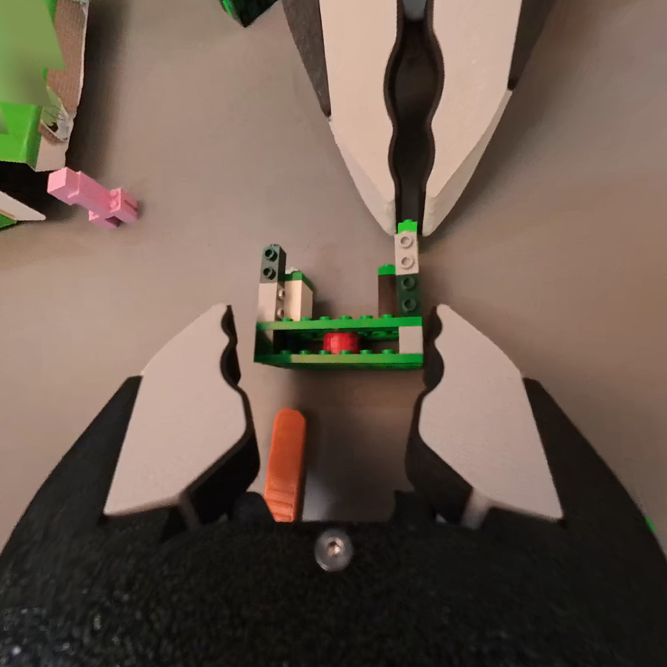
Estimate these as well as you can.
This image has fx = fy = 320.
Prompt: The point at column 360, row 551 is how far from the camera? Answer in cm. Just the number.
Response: 5.0

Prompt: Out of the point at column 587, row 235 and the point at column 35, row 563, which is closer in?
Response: point at column 35, row 563

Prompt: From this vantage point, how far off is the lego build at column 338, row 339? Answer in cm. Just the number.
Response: 12.5

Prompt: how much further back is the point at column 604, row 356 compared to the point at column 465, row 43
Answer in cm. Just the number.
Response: 2.1

